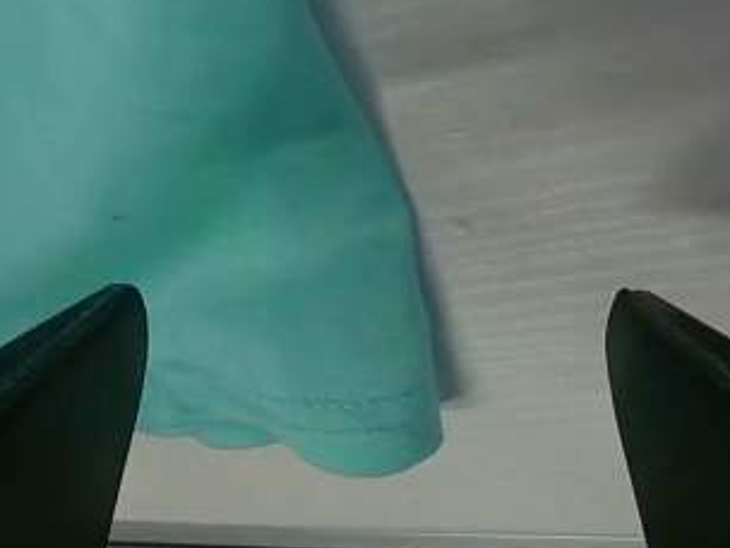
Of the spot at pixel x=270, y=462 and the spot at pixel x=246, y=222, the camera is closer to the spot at pixel x=246, y=222.
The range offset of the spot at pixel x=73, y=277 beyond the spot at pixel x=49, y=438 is 3.7 in.
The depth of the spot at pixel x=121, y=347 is 5.5 in.
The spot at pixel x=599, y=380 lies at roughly 7.6 in from the camera.
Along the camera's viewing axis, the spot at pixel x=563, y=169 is 6.4 in out.
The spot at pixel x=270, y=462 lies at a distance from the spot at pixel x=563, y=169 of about 4.9 in.
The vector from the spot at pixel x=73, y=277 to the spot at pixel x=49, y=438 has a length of 3.9 in.
